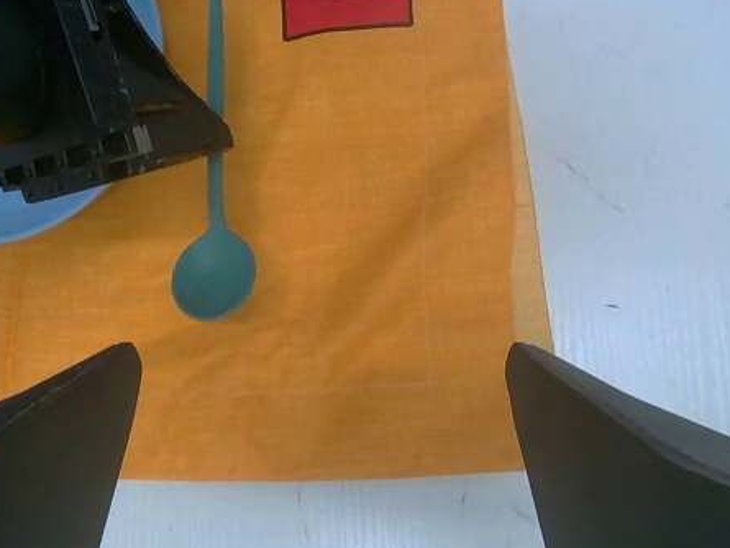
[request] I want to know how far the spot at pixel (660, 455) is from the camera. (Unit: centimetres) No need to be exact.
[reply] About 8 centimetres
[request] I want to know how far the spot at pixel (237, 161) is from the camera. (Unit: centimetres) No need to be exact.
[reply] About 35 centimetres
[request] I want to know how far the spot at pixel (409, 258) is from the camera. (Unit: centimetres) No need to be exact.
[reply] About 33 centimetres
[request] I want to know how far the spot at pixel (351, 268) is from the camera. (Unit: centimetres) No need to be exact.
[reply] About 34 centimetres
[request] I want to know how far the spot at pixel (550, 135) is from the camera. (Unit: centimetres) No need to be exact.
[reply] About 34 centimetres
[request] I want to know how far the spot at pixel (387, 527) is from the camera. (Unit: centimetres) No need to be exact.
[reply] About 32 centimetres
